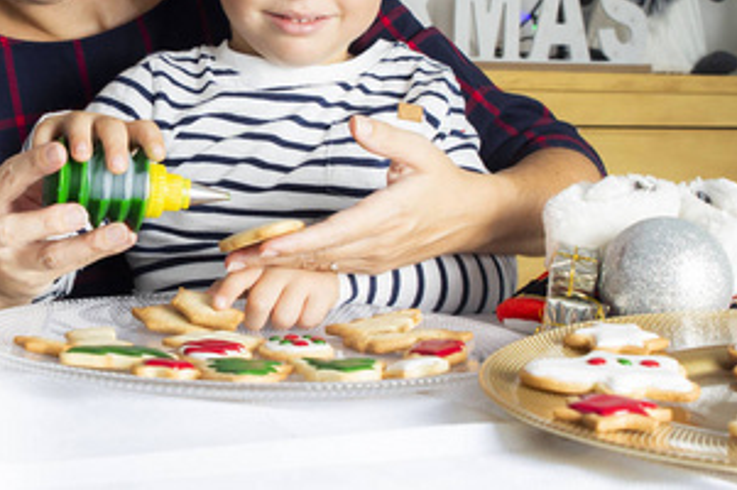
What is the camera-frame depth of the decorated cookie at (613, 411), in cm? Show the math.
Edges: (554, 413), (671, 413)
Actual size across the line of sight ≈ 6.1 cm
Apparent size = 671 - 554 = 117 px
Focal length ≈ 1160 px
Distance from the camera = focal length * actual size / apparent size = 1160 * 6.1 / 117 = 60.5 cm
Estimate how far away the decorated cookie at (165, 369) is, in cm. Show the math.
Edges: (131, 369), (200, 372)
Actual size across the line of sight ≈ 4.2 cm
Apparent size = sqrt((200 - 131)^2 + (372 - 369)^2) = 69 px
Distance from the camera = focal length * actual size / apparent size = 1160 * 4.2 / 69 = 70.6 cm
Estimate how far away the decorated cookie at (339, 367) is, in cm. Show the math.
Edges: (294, 368), (383, 368)
Actual size across the line of sight ≈ 5.5 cm
Apparent size = 383 - 294 = 89 px
Distance from the camera = focal length * actual size / apparent size = 1160 * 5.5 / 89 = 71.7 cm
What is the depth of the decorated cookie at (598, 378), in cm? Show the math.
Edges: (520, 378), (699, 385)
Actual size across the line of sight ≈ 10.3 cm
Apparent size = sqrt((699 - 520)^2 + (385 - 378)^2) = 179 px
Distance from the camera = focal length * actual size / apparent size = 1160 * 10.3 / 179 = 66.7 cm
